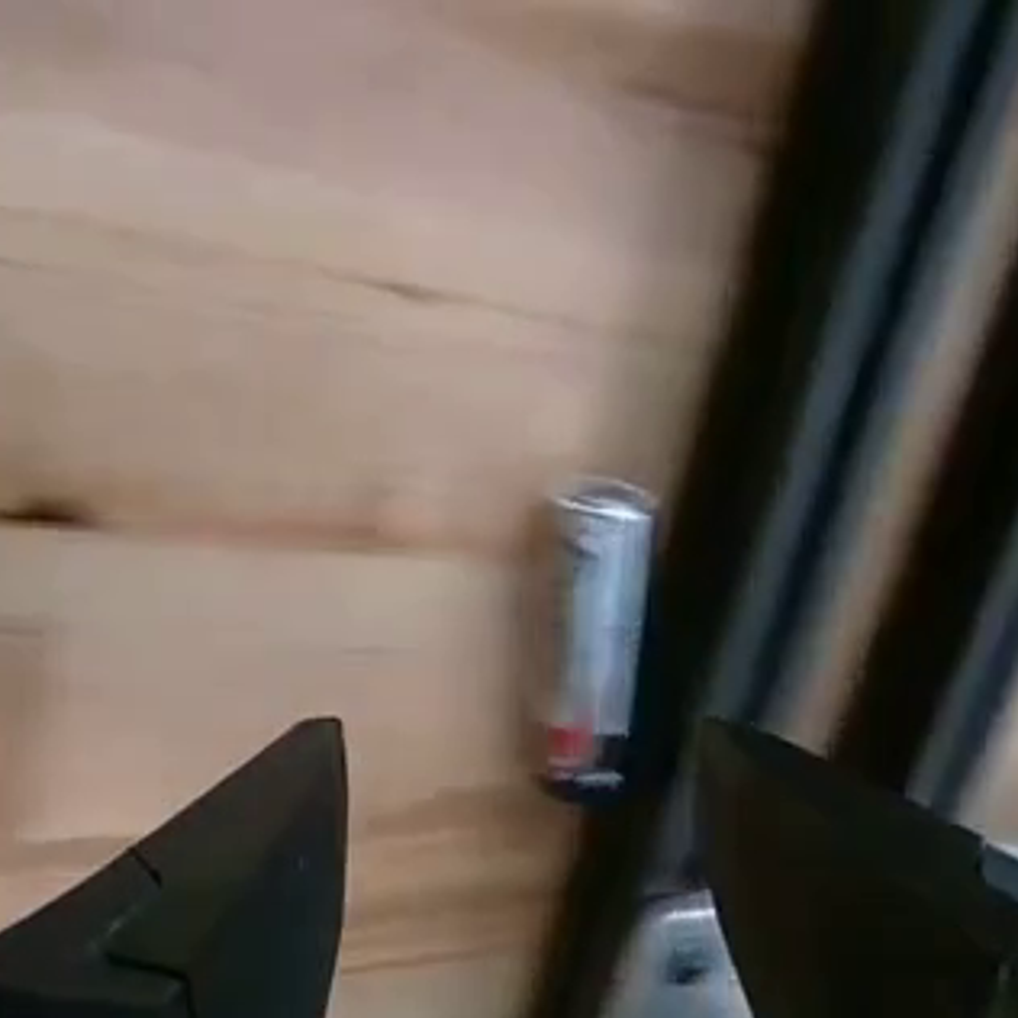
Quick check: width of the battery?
Approx. 16 mm.

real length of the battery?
Approx. 55 mm.

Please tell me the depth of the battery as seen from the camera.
Approx. 163 mm.

